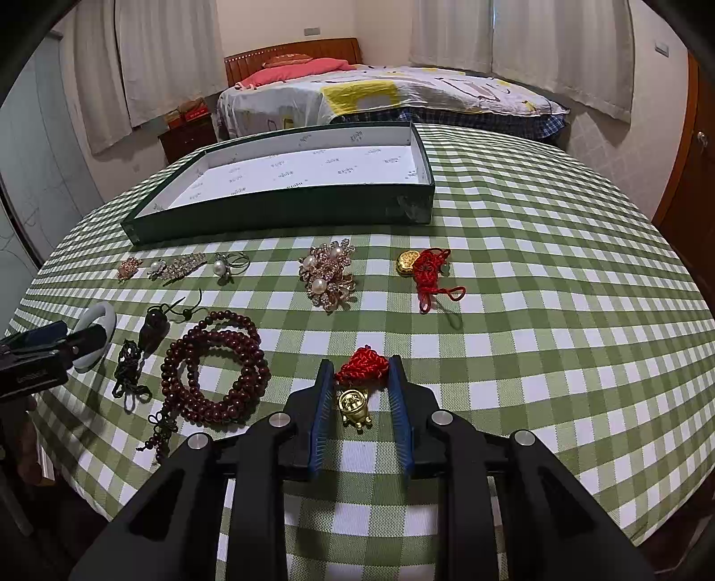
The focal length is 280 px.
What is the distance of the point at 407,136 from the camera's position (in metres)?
0.322

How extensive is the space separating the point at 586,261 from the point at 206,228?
0.336 meters

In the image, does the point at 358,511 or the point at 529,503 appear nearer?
the point at 529,503

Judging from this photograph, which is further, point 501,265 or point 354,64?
point 354,64

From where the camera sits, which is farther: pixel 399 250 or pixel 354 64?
pixel 354 64

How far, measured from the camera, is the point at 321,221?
209mm

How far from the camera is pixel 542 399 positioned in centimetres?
10.8

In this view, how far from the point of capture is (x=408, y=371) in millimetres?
129

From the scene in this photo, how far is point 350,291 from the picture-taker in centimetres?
15.8

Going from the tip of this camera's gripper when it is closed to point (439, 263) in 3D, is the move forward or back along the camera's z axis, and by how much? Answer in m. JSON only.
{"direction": "forward", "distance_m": 0.038}

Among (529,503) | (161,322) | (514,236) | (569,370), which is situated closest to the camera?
(529,503)

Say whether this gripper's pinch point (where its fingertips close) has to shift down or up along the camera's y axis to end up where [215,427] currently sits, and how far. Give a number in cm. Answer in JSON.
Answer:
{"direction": "down", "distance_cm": 2.7}

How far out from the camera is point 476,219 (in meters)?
0.209

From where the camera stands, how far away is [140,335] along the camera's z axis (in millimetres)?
139

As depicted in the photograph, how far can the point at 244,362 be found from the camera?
130 mm

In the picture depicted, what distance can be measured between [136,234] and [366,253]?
260mm

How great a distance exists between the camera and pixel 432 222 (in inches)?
8.21

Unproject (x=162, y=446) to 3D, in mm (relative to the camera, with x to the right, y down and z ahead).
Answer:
(-105, 78, 100)

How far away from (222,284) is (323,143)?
0.882 ft

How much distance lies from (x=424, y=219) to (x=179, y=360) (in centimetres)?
19.4

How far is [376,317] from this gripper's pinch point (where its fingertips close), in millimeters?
35

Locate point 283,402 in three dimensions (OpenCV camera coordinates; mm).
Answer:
(-37, 50, 121)

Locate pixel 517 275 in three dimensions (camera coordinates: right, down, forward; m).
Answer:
(0.106, -0.016, 0.164)

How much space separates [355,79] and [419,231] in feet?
2.453

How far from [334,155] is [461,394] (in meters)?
0.318

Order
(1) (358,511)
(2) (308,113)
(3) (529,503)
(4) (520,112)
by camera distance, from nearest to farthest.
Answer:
(3) (529,503) → (1) (358,511) → (2) (308,113) → (4) (520,112)

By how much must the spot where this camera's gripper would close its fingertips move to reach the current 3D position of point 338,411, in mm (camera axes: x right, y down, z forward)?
(-11, 14, -13)
